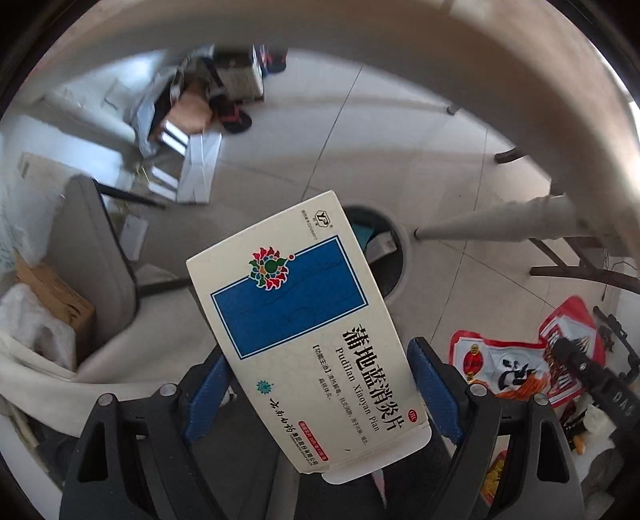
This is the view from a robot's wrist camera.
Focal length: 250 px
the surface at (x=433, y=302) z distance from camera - 78.7 centimetres.
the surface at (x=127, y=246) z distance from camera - 71.5 centimetres.
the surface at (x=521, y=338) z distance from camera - 80.8 centimetres.
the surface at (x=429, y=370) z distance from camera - 8.8 centimetres.
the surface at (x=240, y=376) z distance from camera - 9.8 centimetres.
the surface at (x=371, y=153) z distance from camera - 75.0 centimetres.
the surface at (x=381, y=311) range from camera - 10.2 centimetres.
